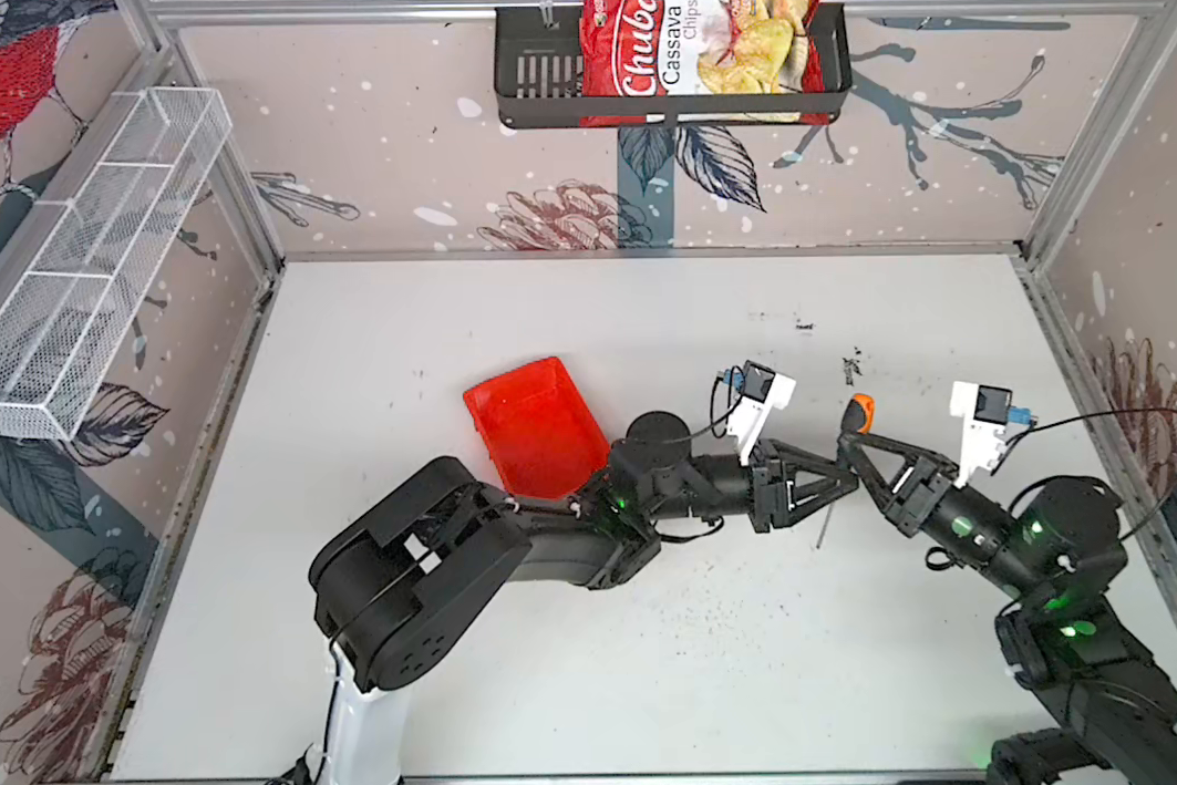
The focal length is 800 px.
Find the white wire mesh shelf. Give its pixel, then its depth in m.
(105, 233), 0.827 m
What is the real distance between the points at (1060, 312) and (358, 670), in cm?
112.5
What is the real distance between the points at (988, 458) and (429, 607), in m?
0.479
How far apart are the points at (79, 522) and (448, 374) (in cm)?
44.1
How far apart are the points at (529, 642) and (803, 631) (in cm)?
29.6
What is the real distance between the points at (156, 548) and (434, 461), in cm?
64.1
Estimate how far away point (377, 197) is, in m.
1.198
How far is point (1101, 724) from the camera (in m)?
0.562
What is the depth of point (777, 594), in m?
0.896
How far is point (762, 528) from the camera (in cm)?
71.3
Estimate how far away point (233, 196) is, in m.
1.155
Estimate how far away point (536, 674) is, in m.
0.847
